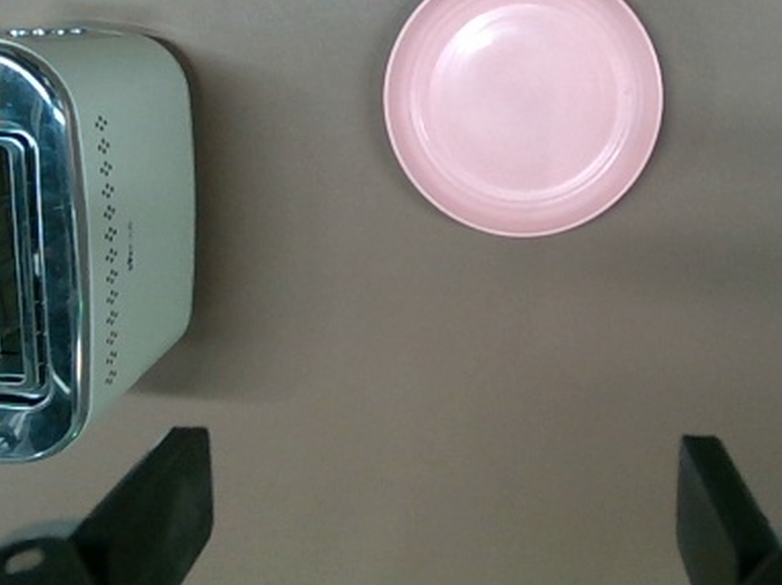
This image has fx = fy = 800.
Prompt: Find the depth of the pink plate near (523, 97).
Response: Around 590 mm.

Prompt: Operator question: is the pink plate to the gripper's left in this view?
Response: No.

